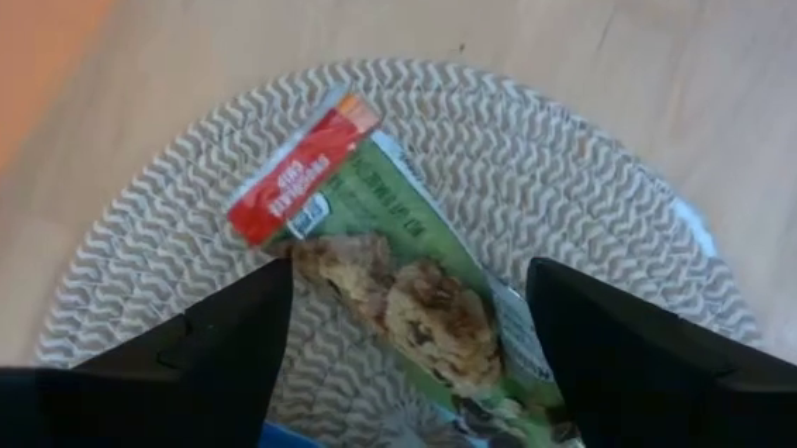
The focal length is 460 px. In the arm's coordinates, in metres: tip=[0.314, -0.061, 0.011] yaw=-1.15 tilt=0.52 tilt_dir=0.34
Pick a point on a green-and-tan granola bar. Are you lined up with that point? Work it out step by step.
Green-and-tan granola bar: at (428, 310)
Going straight down, the gripper lands at: (395, 279)
Offset right in the image ≈ 0.007 m
Offset up in the image ≈ -0.008 m
Image right, in the arm's axes = (cos(yaw), sin(yaw)) = (cos(-1.15), sin(-1.15)) = (0.408, -0.913)
Image up, in the arm's axes = (-sin(yaw), cos(yaw)) = (0.913, 0.408)
Move = offset right × image right + offset up × image up = 0.007 × (0.408, -0.913) + (-0.008) × (0.913, 0.408) = (-0.004, -0.010) m
New position = tip + move = (0.314, -0.061) + (-0.004, -0.010) = (0.310, -0.071) m
Distance to move = √((-0.004)² + (-0.010)²) = 0.011 m
Lined up (within 0.02 m)? 0.011 < 0.02, so yes
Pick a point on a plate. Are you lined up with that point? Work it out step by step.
Plate: at (562, 182)
Going straight down, the gripper lands at: (395, 279)
Offset right in the image ≈ 0.052 m
Offset up in the image ≈ 0.027 m
Image right, in the arm's axes = (cos(yaw), sin(yaw)) = (cos(-1.15), sin(-1.15)) = (0.408, -0.913)
Image up, in the arm's axes = (-sin(yaw), cos(yaw)) = (0.913, 0.408)
Move = offset right × image right + offset up × image up = 0.052 × (0.408, -0.913) + 0.027 × (0.913, 0.408) = (0.046, -0.036) m
New position = tip + move = (0.314, -0.061) + (0.046, -0.036) = (0.360, -0.097) m
Distance to move = √(0.046² + (-0.036)²) = 0.058 m
Lined up (within 0.02 m)? 0.058 ≥ 0.02, so no
